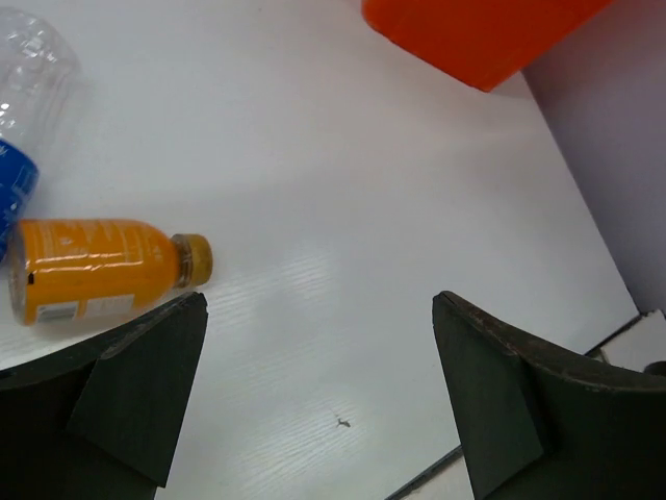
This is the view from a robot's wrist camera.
### In the camera's view, which direction should the gripper travel to reach the blue label at (19, 174), left or right?
Left

### In photo terms, if a rope tied to the bottle at (96, 268) is pulled leftwards, does the bottle at (96, 268) move away from the centre or toward the centre?
Away from the centre

